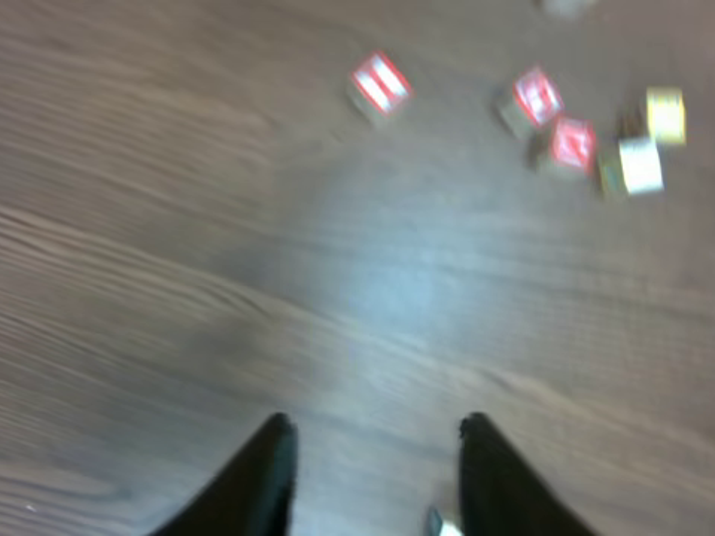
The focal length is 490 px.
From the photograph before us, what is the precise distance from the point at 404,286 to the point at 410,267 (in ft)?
0.050

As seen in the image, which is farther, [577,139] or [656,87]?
[656,87]

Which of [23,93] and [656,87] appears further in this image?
[656,87]

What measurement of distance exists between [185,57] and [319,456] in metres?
0.307

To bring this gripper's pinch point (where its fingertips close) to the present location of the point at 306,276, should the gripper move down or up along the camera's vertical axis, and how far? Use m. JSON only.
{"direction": "up", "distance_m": 0.028}

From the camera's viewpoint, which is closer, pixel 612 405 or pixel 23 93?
pixel 23 93

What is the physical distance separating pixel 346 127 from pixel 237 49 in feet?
0.318

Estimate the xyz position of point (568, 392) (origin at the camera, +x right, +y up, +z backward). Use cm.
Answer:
(16.6, -9.8, -37.5)

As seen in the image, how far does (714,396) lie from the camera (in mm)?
386

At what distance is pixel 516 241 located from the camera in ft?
1.225

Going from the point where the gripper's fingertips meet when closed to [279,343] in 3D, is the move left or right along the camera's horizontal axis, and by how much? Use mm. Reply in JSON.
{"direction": "left", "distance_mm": 58}

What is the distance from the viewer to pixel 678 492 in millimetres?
382

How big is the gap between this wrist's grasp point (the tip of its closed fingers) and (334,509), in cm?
29.8

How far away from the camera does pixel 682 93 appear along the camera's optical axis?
0.391 metres

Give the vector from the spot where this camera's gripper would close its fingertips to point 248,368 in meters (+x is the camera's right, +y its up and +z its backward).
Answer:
(-0.081, -0.039, -0.256)

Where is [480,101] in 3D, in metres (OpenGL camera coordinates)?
(0.096, 0.129, -0.373)

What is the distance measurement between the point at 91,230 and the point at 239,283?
108 millimetres

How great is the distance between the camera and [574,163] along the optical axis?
1.139ft

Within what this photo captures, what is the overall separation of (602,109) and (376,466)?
1.092ft

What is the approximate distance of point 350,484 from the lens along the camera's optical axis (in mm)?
357

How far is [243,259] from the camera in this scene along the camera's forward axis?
35.3 centimetres

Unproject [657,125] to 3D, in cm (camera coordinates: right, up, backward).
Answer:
(22.7, 10.7, -35.6)

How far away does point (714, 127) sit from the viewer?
0.393 metres

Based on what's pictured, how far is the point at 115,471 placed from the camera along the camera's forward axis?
1.119ft

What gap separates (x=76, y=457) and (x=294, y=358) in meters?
0.164
